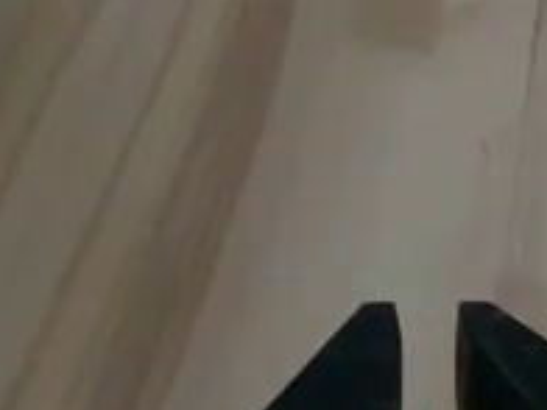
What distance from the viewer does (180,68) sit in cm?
40.3

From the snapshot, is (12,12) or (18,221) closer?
(18,221)

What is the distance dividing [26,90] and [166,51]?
0.062 meters

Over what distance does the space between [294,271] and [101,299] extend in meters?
0.074

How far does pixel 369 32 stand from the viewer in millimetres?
425

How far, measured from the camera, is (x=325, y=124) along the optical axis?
39.5cm

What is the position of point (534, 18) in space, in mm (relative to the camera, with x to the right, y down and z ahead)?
(130, -93, 440)

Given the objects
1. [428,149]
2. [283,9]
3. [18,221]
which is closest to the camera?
[18,221]

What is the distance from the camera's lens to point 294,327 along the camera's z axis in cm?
34.5

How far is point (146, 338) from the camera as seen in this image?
33.8cm

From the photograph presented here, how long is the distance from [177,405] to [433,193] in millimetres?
139

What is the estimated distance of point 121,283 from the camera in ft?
1.144

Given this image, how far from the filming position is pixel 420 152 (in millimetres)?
392

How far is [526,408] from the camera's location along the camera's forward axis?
7.5 cm

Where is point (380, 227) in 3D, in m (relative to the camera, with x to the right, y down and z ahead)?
(0.045, 0.009, 0.371)

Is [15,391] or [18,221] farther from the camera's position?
[18,221]

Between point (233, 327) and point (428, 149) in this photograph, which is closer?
point (233, 327)

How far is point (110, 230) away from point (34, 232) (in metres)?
0.028

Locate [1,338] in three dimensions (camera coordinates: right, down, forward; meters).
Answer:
(-0.096, 0.048, 0.333)

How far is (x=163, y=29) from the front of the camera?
414 millimetres

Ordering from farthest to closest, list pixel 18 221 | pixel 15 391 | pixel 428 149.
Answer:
pixel 428 149 > pixel 18 221 > pixel 15 391
